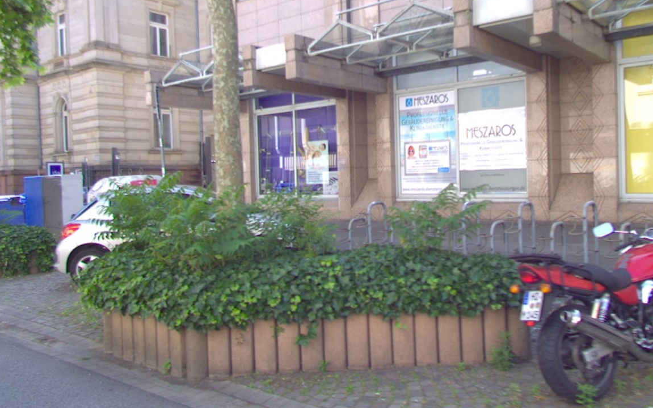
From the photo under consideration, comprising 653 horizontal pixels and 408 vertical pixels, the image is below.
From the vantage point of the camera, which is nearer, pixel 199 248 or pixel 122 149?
pixel 199 248

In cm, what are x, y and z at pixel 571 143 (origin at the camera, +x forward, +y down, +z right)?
(1186, -128, 531)

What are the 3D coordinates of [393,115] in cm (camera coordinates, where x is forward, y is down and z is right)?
(1422, -218, 172)

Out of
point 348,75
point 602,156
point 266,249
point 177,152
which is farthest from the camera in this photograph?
point 177,152

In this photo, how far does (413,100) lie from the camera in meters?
13.9

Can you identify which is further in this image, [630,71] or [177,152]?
[177,152]

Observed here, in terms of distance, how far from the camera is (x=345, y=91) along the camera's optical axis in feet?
49.3

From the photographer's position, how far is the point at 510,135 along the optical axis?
1223 cm

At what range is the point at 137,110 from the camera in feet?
91.6

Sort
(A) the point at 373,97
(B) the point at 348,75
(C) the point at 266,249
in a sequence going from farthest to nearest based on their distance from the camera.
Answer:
(A) the point at 373,97
(B) the point at 348,75
(C) the point at 266,249

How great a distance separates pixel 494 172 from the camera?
12.9m

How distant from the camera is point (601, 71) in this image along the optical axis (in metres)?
10.7

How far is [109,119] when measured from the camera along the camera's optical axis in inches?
1053

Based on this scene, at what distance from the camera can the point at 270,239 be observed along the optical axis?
5356 millimetres

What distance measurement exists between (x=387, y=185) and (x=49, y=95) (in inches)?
885

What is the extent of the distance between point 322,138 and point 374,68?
3521mm

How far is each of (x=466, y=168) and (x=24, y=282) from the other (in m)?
9.09

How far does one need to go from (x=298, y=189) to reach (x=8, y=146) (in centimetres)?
2871

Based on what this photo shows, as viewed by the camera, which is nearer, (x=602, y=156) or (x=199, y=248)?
(x=199, y=248)

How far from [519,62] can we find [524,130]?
1.92 metres

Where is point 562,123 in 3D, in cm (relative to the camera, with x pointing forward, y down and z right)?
(1193, -171, 515)

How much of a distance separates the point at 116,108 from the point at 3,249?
17.9m

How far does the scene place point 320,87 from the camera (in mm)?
14302
